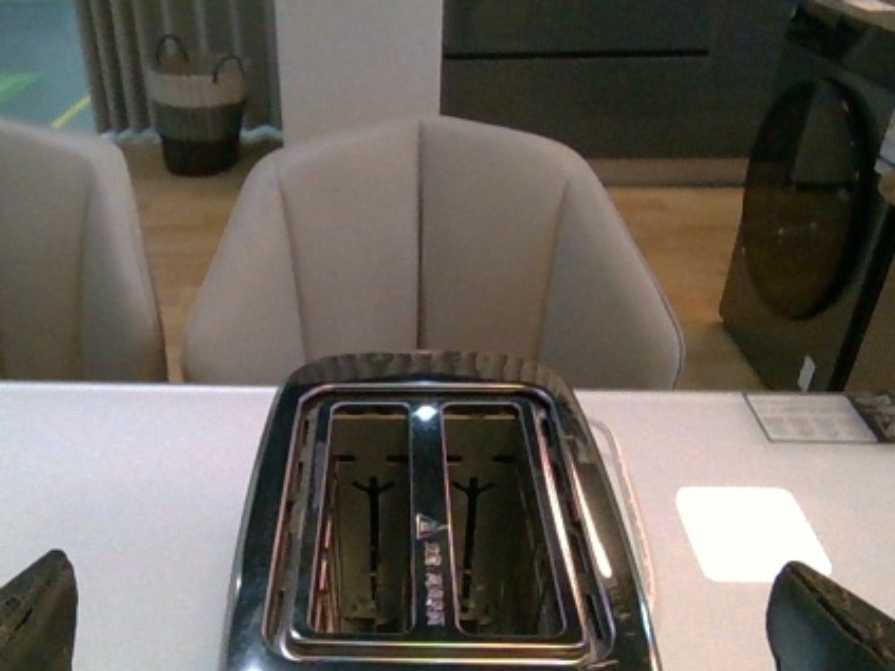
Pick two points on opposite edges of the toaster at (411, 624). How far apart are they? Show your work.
Real size ≈ 15.0 cm
Opposite edges: (227, 624), (650, 624)
Size in pixels = 650 - 227 = 423 px
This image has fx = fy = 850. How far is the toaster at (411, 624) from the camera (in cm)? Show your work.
Depth = focal length × real size / size in pixels = 850 × 15.0 / 423 = 30.1 cm
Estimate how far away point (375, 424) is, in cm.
41.8
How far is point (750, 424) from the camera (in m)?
0.72
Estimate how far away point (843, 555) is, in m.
0.59
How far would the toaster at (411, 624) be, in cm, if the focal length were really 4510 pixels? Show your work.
Depth = focal length × real size / size in pixels = 4510 × 15.0 / 423 = 159.9 cm
